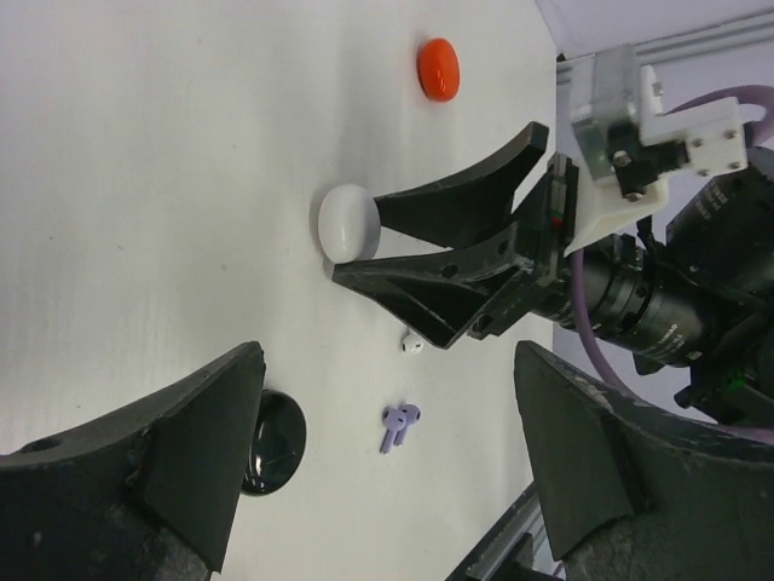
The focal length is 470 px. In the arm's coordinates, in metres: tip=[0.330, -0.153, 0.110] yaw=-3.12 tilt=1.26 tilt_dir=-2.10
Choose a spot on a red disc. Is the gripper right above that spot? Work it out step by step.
Red disc: at (437, 61)
Spot straight below the gripper: (189, 343)
Offset right in the picture ≈ 0.199 m
Offset up in the picture ≈ 0.213 m
Picture right, in the arm's axes = (cos(yaw), sin(yaw)) = (cos(-3.12), sin(-3.12)) = (-1.000, -0.022)
Picture up, in the arm's axes = (-sin(yaw), cos(yaw)) = (0.022, -1.000)
Move = offset right · picture right + offset up · picture up = 0.199 · (-1.000, -0.022) + 0.213 · (0.022, -1.000) = (-0.194, -0.217) m
Goal = tip + move = (0.330, -0.153) + (-0.194, -0.217) = (0.136, -0.370) m
Length of the move = √((-0.194)² + (-0.217)²) = 0.291 m
Lined up (within 0.02 m)? 0.291 ≥ 0.02, so no
